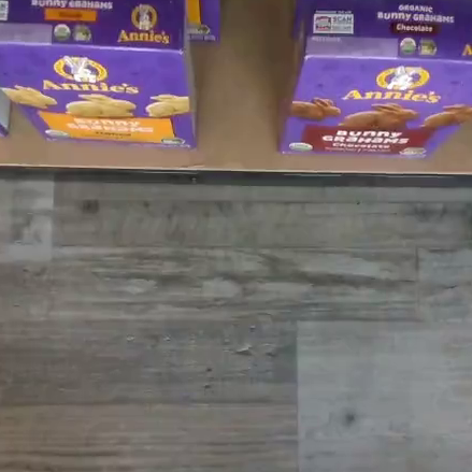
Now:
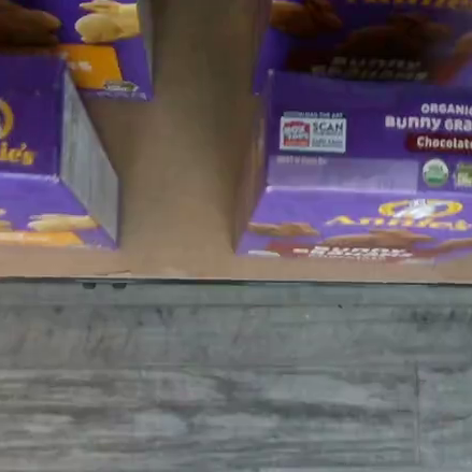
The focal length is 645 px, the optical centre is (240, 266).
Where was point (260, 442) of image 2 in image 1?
[297, 302]
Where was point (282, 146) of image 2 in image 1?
[314, 31]
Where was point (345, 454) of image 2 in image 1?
[362, 312]
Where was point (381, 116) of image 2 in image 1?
[375, 12]
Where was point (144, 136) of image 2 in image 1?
[213, 67]
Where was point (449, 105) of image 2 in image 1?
[416, 6]
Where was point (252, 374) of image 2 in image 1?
[290, 253]
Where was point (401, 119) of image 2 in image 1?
[387, 14]
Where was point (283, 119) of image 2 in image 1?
[315, 15]
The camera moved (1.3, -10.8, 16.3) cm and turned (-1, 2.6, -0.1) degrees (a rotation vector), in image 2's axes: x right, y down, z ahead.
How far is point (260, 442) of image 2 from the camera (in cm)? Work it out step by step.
Match in image 1: (297, 302)
Lens distortion: small
Without the rotation = (297, 302) rotated by (1, -2.6, 0.1) degrees = (268, 291)
Shift in y = 291 - 442 = -151 px
Pixels from centre = 291 - 266 = 25 px
Depth = (focal length × move down - pixels from centre × move ahead) / shift = (645 × (-10.8) - 25 × 16.3) / (-151) = (-6966 - 407.5) / (-151) = -7373.5 / (-151) = 48.8 cm
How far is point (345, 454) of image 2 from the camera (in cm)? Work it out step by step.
Match in image 1: (362, 312)
Lens distortion: small
Without the rotation = (362, 312) rotated by (1, -2.6, 0.1) degrees = (332, 301)
Shift in y = 301 - 454 = -153 px
Pixels from centre = 301 - 266 = 35 px
Depth = (focal length × move down - pixels from centre × move ahead) / shift = (645 × (-10.8) - 35 × 16.3) / (-153) = (-6966 - 570.5) / (-153) = -7536.5 / (-153) = 49.3 cm
